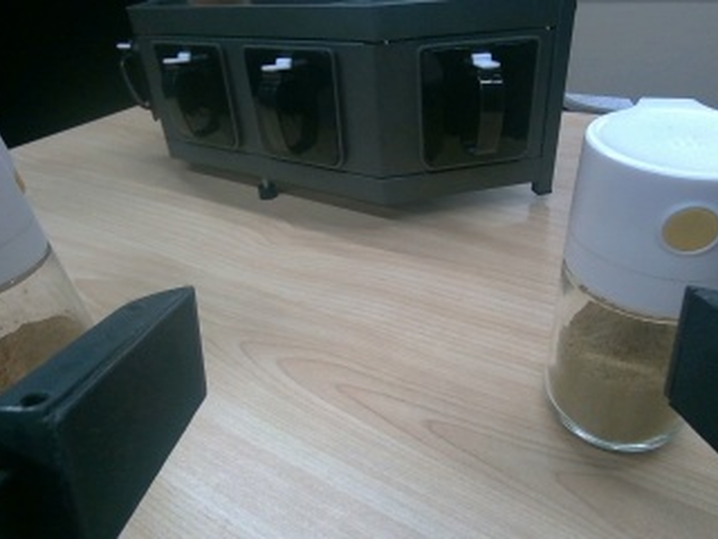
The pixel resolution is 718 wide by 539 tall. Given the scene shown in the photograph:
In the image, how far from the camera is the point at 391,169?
14.23 inches

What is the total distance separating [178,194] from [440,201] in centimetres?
23.6

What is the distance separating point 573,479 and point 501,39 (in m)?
0.27

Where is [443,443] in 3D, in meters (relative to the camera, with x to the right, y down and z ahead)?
(0.038, 0.077, 0.215)

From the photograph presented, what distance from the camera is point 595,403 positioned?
19.1 cm

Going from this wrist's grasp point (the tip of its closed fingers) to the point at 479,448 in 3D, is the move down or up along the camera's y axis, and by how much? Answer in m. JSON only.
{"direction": "down", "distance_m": 0.072}

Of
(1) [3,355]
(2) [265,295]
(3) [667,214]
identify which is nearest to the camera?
(3) [667,214]

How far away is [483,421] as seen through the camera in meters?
0.22

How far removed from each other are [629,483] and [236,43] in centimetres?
38.6

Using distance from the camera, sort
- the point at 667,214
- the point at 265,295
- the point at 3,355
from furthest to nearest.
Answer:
the point at 265,295
the point at 3,355
the point at 667,214

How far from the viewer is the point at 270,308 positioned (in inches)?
11.97

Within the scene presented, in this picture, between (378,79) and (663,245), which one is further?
(378,79)

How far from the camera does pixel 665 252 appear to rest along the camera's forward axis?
14.4 centimetres

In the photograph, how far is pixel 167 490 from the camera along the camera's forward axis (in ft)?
0.68

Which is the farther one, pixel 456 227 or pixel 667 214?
pixel 456 227

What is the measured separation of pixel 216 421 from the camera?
0.775 feet

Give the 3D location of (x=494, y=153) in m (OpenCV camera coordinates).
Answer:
(0.105, -0.089, 0.369)

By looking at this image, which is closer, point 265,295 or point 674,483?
point 674,483

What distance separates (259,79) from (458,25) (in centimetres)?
16.2

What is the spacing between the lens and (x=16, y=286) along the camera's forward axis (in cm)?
20.3

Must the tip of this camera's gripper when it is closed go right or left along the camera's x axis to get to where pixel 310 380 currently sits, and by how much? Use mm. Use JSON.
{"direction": "left", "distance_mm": 41}

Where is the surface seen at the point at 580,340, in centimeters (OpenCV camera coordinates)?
(8.6, 2.7, 18.4)

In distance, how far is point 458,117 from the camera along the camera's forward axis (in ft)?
1.15

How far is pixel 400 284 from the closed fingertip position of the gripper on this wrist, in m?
0.20

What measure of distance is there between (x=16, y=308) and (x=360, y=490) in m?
0.16

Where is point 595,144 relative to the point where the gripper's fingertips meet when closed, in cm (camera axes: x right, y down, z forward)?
(5.9, -4.6, 3.9)

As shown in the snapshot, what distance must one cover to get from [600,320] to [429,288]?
0.14 m
